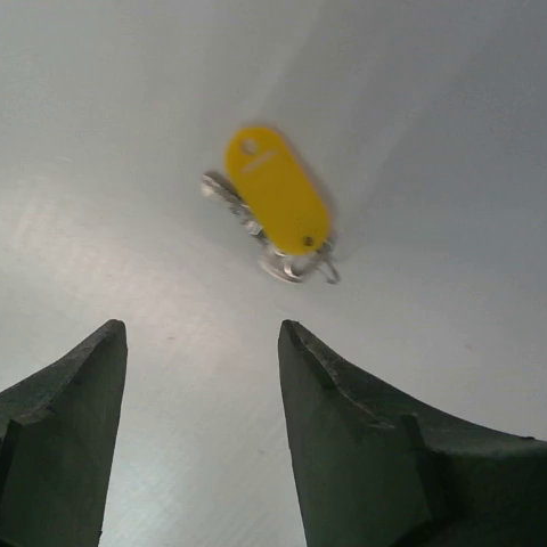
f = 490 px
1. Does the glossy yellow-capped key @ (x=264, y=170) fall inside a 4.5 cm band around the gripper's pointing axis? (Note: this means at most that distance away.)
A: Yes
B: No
A
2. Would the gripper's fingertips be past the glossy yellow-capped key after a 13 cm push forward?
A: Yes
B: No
A
